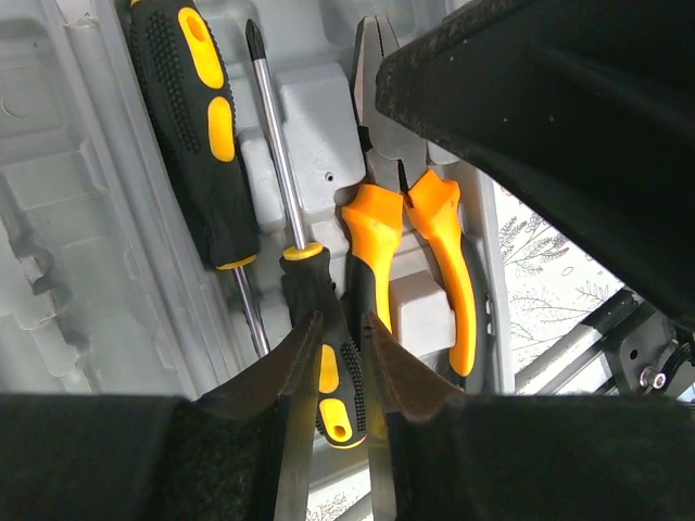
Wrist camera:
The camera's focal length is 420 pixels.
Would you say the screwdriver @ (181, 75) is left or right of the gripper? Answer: left
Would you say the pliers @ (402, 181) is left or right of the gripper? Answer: right
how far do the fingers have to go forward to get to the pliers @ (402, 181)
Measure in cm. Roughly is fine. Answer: 4
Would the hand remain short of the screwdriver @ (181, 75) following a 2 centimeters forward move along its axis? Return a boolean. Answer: True
